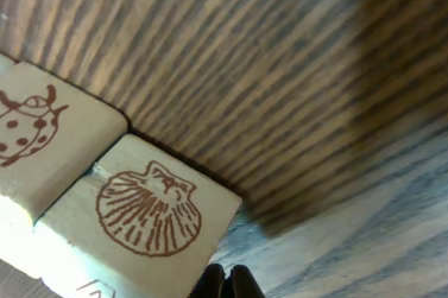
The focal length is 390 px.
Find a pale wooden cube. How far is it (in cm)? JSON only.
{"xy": [128, 233], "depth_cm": 7.6}
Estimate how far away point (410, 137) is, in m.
0.066
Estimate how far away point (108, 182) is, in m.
0.082
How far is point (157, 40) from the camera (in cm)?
7.5
